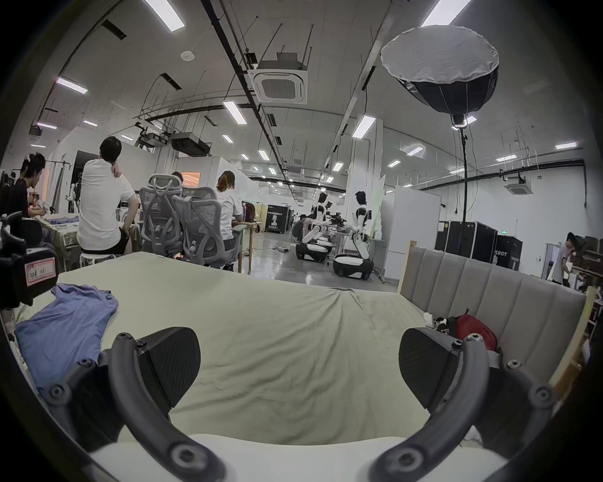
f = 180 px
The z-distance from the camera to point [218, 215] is 130.1 cm.
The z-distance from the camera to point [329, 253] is 418.6 cm.
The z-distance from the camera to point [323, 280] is 278.8 cm.
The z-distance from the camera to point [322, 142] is 699.1 cm.
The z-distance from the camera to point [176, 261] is 104.9 cm.
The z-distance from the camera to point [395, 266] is 298.5 cm.
